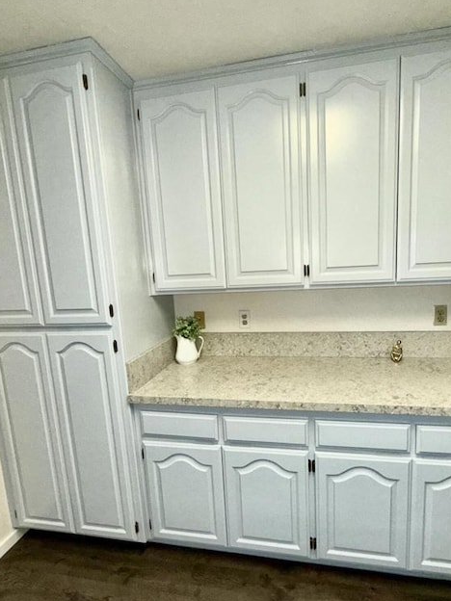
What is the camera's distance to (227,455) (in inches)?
64.4

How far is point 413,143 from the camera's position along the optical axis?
1576 mm

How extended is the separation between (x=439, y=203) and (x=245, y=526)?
5.85ft

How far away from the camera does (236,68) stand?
5.67 ft

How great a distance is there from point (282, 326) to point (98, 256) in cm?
112

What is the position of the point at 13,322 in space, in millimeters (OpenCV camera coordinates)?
(-1050, 112, 1780)

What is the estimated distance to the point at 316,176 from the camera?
170 cm

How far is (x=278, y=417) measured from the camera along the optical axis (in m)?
1.56

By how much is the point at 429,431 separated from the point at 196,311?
4.65 ft

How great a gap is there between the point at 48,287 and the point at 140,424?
31.4 inches

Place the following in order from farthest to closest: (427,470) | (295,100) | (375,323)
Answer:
(375,323)
(295,100)
(427,470)

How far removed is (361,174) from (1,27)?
160 cm

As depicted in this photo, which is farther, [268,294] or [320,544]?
[268,294]

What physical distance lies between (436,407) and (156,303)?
149 cm

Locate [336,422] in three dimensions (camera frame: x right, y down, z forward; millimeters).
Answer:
(490, 535, 1488)

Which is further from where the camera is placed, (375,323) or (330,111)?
(375,323)

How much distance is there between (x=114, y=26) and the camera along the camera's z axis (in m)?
1.46

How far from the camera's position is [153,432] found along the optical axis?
173cm

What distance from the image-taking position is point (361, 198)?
1.66m

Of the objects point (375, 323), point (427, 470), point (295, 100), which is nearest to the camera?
point (427, 470)

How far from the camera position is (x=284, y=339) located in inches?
83.2

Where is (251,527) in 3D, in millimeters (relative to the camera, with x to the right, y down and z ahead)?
(128, 1102, 1648)

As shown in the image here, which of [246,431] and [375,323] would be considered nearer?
[246,431]
